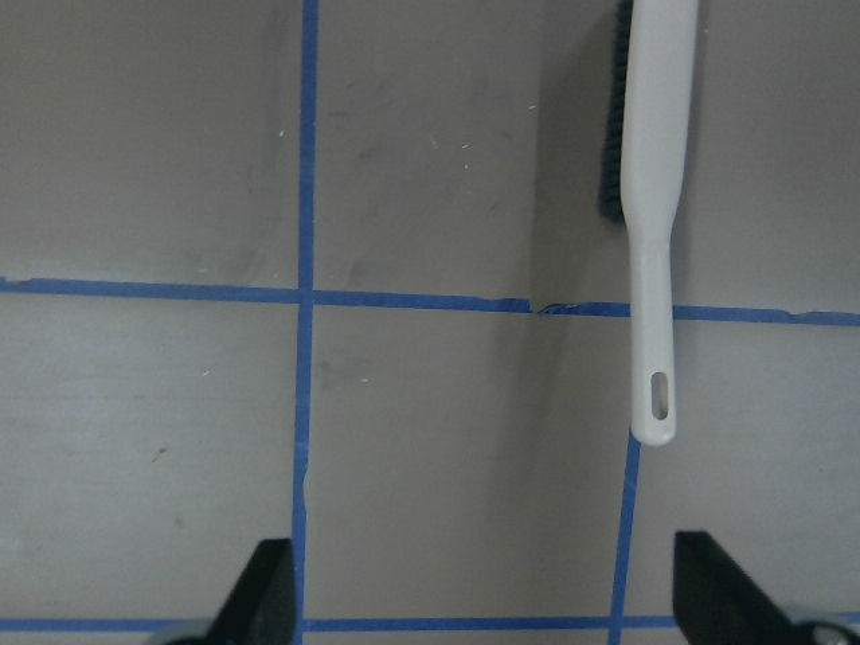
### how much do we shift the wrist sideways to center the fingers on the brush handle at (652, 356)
It comes to 113 mm to the right.

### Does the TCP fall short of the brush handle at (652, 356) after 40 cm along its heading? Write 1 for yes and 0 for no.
0

